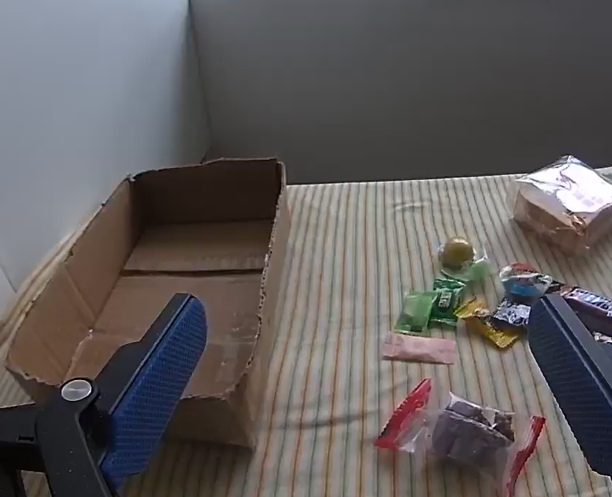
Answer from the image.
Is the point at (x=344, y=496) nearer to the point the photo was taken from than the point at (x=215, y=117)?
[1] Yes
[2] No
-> [1] Yes
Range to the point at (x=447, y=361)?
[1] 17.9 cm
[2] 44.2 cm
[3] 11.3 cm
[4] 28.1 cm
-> [4] 28.1 cm
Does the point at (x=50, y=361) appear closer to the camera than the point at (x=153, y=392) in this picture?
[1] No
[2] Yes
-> [1] No
